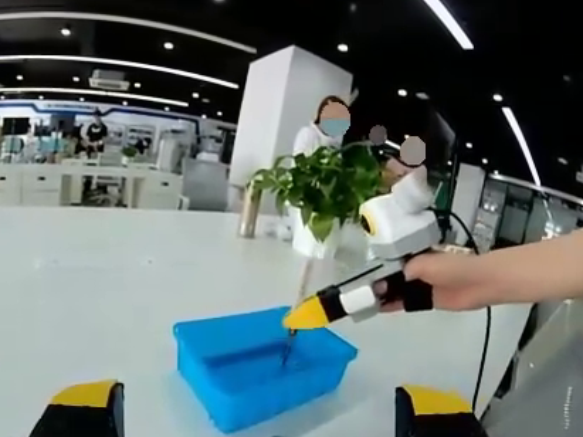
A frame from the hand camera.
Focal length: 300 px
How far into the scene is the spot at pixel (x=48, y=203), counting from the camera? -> Its depth is about 1.83 m.
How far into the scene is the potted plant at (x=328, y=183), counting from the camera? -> Its depth is about 0.73 m.
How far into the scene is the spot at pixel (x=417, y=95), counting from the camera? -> Its depth is about 3.52 m.
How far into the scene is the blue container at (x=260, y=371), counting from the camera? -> Its depth is about 0.31 m.
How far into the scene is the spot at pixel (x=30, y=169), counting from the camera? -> Its depth is about 1.69 m.
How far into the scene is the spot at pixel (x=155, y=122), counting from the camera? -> Its depth is about 4.56 m.
